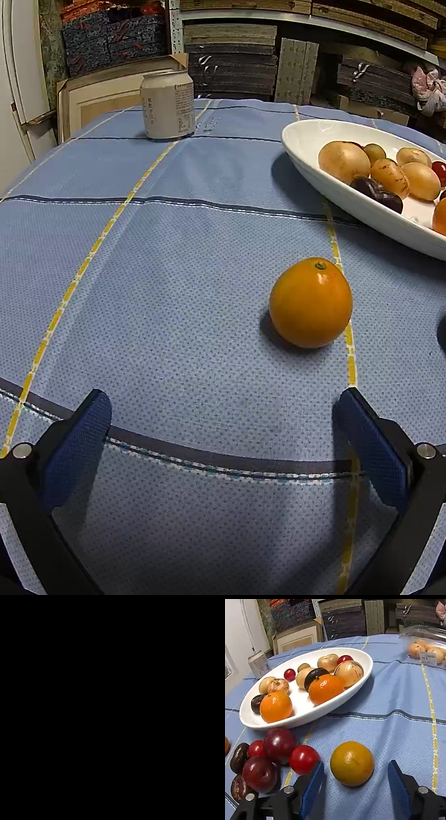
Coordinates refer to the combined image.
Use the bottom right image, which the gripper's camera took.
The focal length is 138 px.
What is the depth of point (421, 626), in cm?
25.3
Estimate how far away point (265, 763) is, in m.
0.115
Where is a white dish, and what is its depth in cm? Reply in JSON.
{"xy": [303, 716], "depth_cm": 13.7}
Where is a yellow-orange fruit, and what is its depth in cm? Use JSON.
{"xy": [352, 763], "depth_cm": 10.1}
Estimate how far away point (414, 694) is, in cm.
18.8
